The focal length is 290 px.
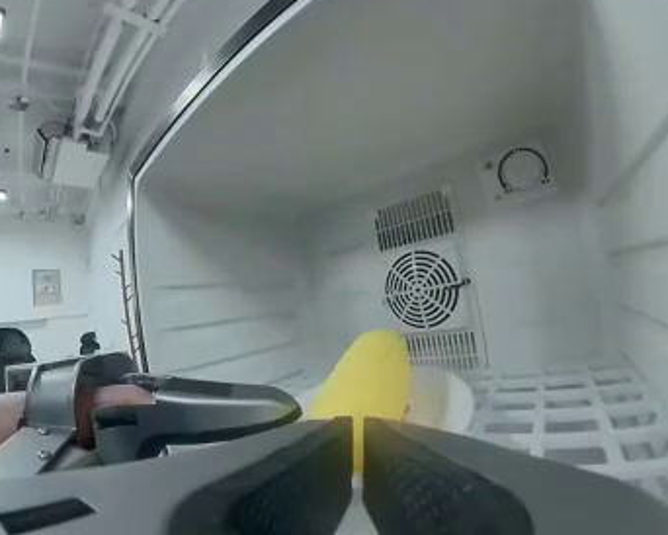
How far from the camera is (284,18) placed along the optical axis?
128mm

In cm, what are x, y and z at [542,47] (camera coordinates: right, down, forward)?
(12.5, -13.7, 13.2)

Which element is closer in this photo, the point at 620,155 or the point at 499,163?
the point at 620,155

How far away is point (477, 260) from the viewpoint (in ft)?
0.861

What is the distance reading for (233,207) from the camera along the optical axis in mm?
340

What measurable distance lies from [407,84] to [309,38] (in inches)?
2.95

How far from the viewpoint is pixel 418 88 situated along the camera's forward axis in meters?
0.182

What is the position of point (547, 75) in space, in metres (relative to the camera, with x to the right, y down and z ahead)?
(0.146, -0.136, 0.155)

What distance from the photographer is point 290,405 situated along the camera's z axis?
14.9 centimetres

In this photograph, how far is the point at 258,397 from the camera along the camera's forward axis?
0.149m

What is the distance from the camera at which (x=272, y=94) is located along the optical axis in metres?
0.181

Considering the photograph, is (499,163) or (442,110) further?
(499,163)

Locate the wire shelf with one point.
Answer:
[584,405]

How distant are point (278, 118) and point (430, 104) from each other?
0.115 meters

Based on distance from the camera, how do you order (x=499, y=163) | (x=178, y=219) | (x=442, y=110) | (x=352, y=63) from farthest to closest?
(x=178, y=219) > (x=499, y=163) > (x=442, y=110) > (x=352, y=63)

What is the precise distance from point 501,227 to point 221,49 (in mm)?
265

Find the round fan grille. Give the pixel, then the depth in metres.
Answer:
[426,289], 0.288 metres

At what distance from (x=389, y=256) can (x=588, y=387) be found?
223 millimetres

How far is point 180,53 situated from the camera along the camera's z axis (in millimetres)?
1741
